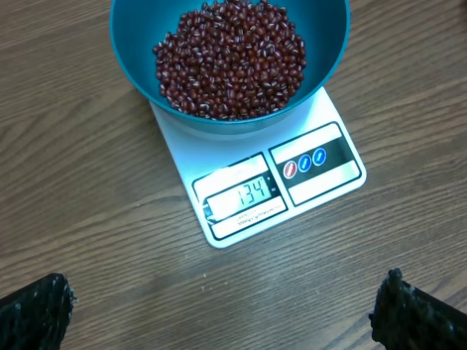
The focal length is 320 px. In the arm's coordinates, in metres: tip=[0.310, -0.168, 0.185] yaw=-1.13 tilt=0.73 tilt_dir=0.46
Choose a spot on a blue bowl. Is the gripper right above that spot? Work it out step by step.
Blue bowl: at (144, 19)
Going straight down, the gripper lands at: (229, 277)
Offset right in the picture ≈ -0.070 m
Offset up in the picture ≈ 0.200 m
Picture right, in the arm's axes = (cos(yaw), sin(yaw)) = (cos(-1.13), sin(-1.13)) = (0.427, -0.904)
Picture up, in the arm's axes = (-sin(yaw), cos(yaw)) = (0.904, 0.427)
Move = offset right × picture right + offset up × picture up = -0.070 × (0.427, -0.904) + 0.200 × (0.904, 0.427) = (0.151, 0.149) m
Target = tip + move = (0.310, -0.168) + (0.151, 0.149) = (0.461, -0.019) m
Length of the move = √(0.151² + 0.149²) = 0.212 m
Lined up (within 0.02 m)? 0.212 ≥ 0.02, so no
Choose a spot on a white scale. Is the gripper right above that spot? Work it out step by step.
White scale: at (261, 175)
Going straight down, the gripper lands at: (229, 277)
Offset right in the picture ≈ 0.026 m
Offset up in the picture ≈ 0.086 m
Picture right, in the arm's axes = (cos(yaw), sin(yaw)) = (cos(-1.13), sin(-1.13)) = (0.427, -0.904)
Picture up, in the arm's axes = (-sin(yaw), cos(yaw)) = (0.904, 0.427)
Move = offset right × picture right + offset up × picture up = 0.026 × (0.427, -0.904) + 0.086 × (0.904, 0.427) = (0.089, 0.013) m
Target = tip + move = (0.310, -0.168) + (0.089, 0.013) = (0.399, -0.155) m
Length of the move = √(0.089² + 0.013²) = 0.090 m
Lined up (within 0.02 m)? 0.090 ≥ 0.02, so no
